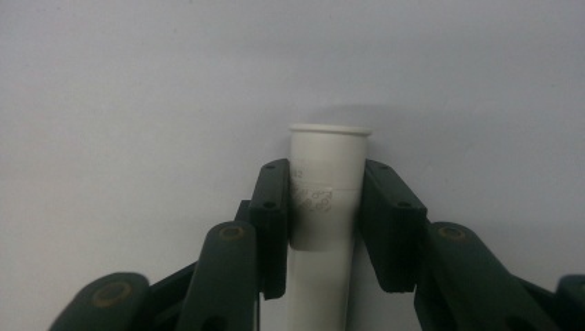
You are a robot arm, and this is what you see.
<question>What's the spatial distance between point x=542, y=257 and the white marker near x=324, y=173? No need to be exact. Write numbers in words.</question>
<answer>nine centimetres</answer>
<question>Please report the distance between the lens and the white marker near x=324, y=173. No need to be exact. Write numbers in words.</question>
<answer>eight centimetres</answer>
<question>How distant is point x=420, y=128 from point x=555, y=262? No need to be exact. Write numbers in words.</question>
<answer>seven centimetres</answer>
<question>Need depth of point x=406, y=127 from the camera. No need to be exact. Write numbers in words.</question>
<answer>eleven centimetres</answer>
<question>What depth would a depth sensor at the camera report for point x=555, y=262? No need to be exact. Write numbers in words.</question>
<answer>ten centimetres</answer>
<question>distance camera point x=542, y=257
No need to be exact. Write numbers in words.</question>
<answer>ten centimetres</answer>
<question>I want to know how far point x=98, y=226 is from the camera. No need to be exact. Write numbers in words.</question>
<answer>twelve centimetres</answer>
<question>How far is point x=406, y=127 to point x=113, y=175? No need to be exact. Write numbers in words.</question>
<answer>eleven centimetres</answer>
